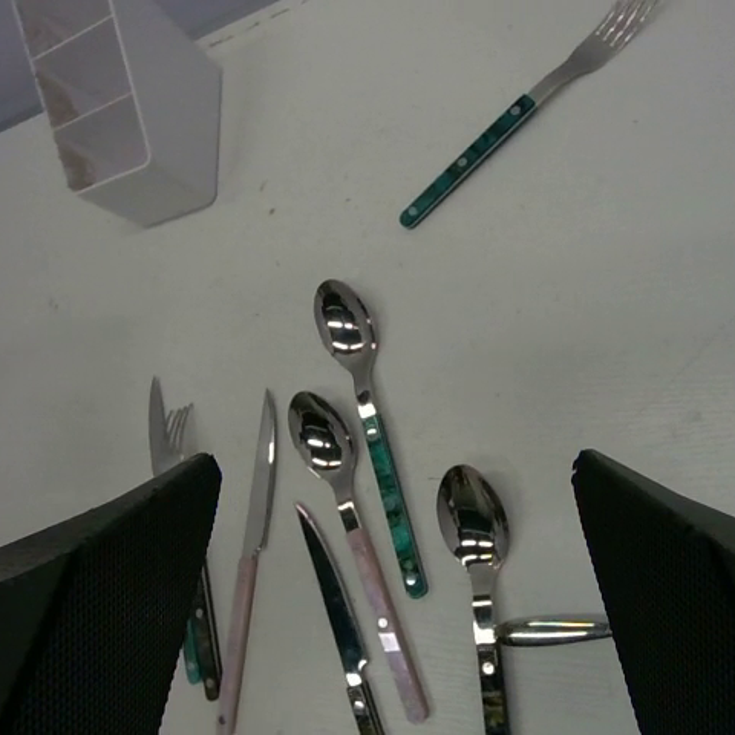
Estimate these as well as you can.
> In the camera's view, would moving the gripper a little to the left bring it sideways nearer to the pink-handled knife at pixel (256, 538)?
yes
> If the photo is rotated 90 degrees clockwise, which ends up farther left: the teal-handled fork at pixel (476, 150) or the dark knife at pixel (339, 614)?
the dark knife
> In a left-right flipped copy of this image, is the gripper to the right or left of the pink-handled knife at pixel (256, 538)?
left
> From the camera's viewpoint, on which side of the pink-handled spoon at pixel (360, 567) is the teal-handled fork at pixel (476, 150) located: left or right?
right
